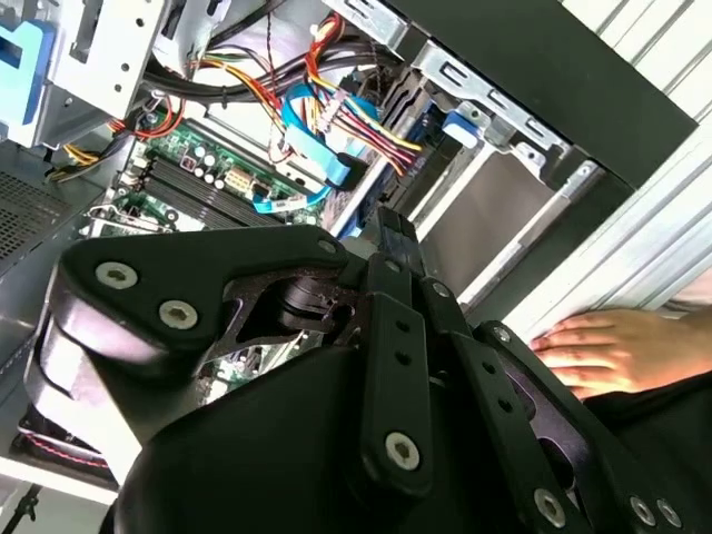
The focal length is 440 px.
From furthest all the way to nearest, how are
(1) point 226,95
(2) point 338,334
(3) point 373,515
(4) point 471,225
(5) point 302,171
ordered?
(5) point 302,171
(4) point 471,225
(1) point 226,95
(2) point 338,334
(3) point 373,515

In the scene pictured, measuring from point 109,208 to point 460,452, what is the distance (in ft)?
1.239

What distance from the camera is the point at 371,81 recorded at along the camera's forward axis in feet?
1.031

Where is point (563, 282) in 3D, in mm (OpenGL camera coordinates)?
(211, -17, -444)

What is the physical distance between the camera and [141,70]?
0.633ft

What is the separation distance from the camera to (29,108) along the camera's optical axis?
19.3cm

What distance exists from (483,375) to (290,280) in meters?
0.051

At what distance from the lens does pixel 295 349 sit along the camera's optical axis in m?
0.459

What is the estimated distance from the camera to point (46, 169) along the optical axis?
36.3 cm

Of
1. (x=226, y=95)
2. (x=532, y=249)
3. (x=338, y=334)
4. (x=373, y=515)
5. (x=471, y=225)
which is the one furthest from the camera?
(x=471, y=225)

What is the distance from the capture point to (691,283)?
452mm

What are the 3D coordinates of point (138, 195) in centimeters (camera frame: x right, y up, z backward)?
(-18.6, 6.0, -37.7)

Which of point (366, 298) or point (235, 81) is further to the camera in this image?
point (235, 81)

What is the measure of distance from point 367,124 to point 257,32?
0.174 meters

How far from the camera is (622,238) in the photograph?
16.45 inches

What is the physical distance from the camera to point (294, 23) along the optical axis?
31.8 cm

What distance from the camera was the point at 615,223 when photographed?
410 mm

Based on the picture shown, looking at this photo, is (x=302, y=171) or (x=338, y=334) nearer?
(x=338, y=334)

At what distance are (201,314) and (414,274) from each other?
7.8cm

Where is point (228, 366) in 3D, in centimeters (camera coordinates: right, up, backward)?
(-13.9, -11.2, -48.5)

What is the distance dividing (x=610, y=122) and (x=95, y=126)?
268mm

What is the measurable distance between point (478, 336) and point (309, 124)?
12.9 cm

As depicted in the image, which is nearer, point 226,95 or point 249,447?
point 249,447
